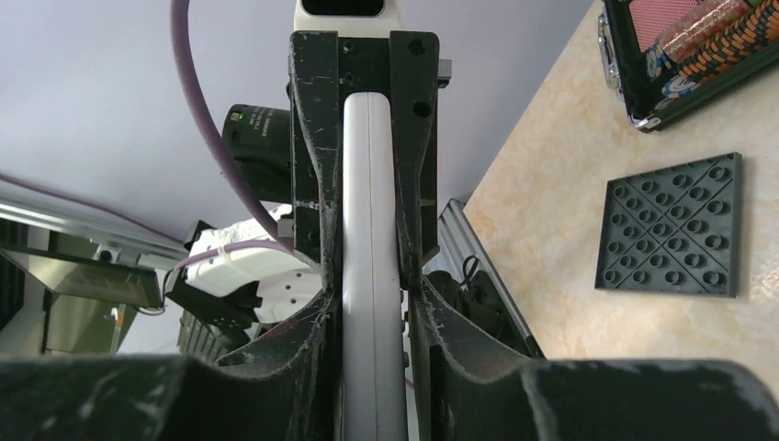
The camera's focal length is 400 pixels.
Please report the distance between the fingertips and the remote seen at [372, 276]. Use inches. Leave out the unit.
1.4
